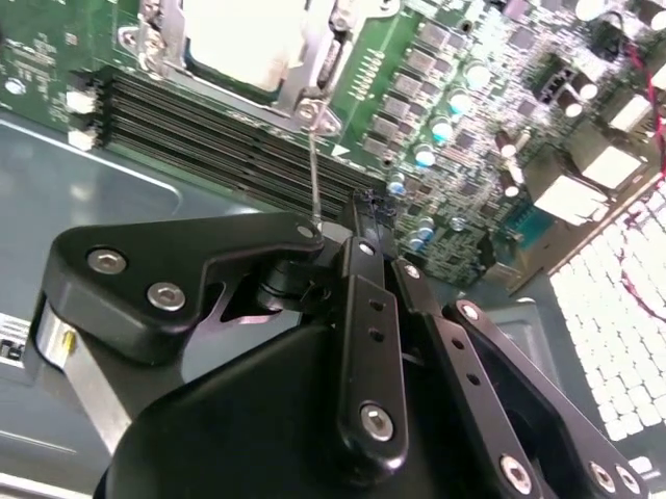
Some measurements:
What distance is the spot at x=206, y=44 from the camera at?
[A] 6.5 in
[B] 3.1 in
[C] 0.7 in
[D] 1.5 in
[A] 6.5 in
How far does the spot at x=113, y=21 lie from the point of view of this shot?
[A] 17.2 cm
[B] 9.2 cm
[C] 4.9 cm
[A] 17.2 cm
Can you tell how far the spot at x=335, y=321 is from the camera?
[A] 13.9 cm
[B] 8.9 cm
[B] 8.9 cm
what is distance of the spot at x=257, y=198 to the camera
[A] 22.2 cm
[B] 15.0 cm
[A] 22.2 cm
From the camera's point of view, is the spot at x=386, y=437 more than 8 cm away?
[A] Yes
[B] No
[B] No
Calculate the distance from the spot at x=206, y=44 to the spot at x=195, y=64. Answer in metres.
0.012 m
